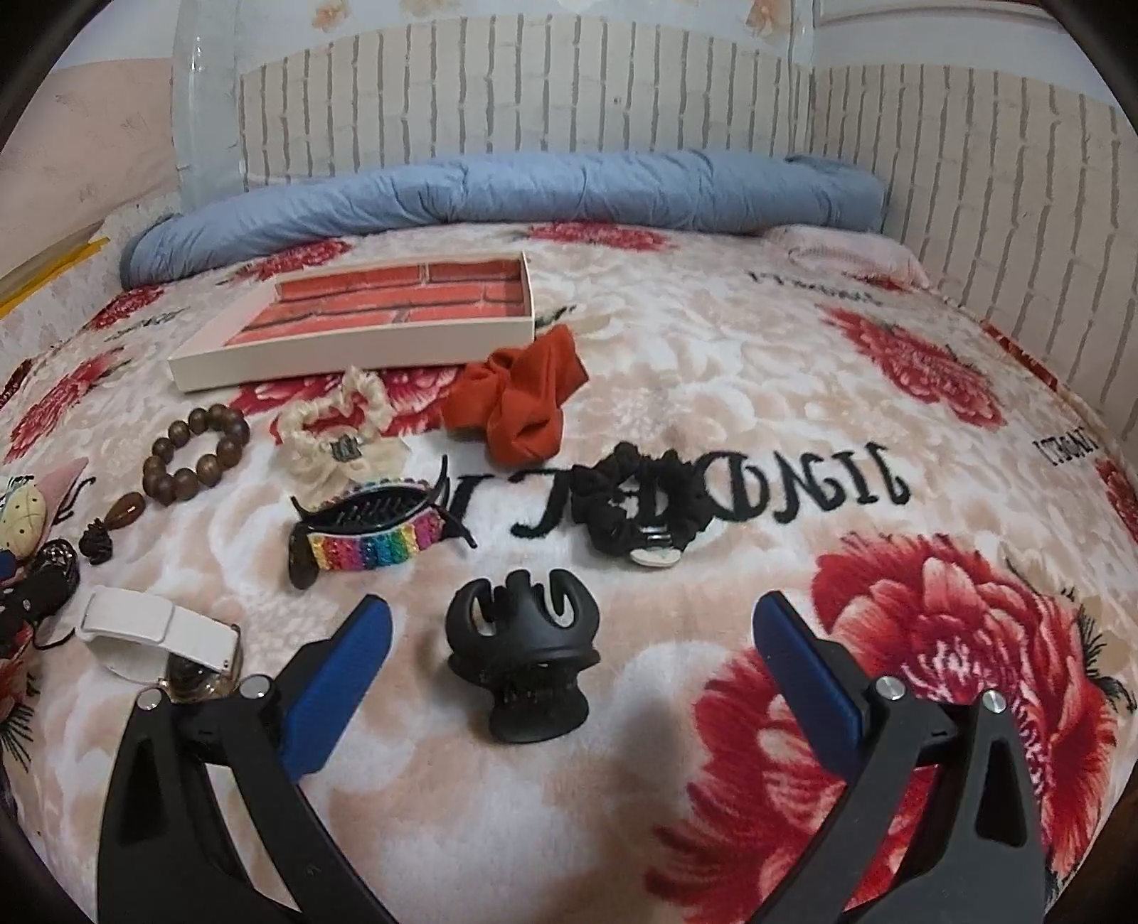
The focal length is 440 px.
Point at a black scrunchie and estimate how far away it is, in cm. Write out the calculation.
Position in the image: (594, 505)
Endpoints: (570, 504), (706, 491)
Size in the image = sqrt((706 - 570)^2 + (504 - 491)^2) = 137 px
True size: about 6.3 cm
Depth = focal length * true size / size in the image = 440 * 6.3 / 137 = 20.2 cm
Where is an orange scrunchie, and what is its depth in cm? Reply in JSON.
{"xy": [511, 396], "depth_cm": 20.1}
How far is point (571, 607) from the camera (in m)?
0.130
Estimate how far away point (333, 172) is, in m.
0.958
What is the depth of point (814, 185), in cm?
71.5
